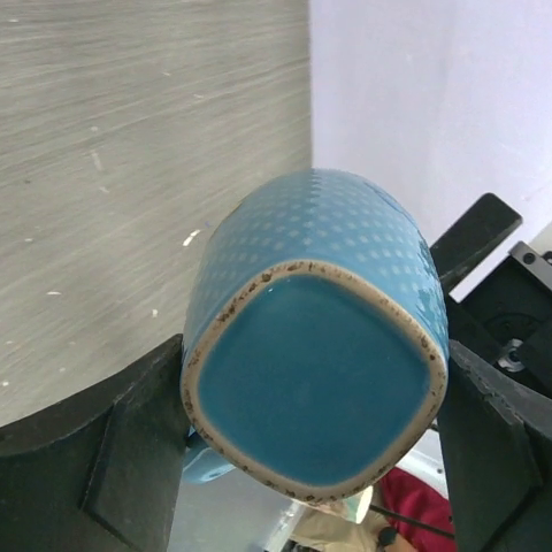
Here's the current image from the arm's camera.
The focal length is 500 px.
Operator: Please tell me the depth of the light blue cup as seen from the camera. In centimetres, please. Just the number.
Robot: 10.3
Operator: Not the length, the width: how wide is the light blue cup, in centimetres? Just the number.
Robot: 5.7
Operator: Tell me how long the light blue cup is, end to end. In centimetres, please. Just the number.
Robot: 8.4
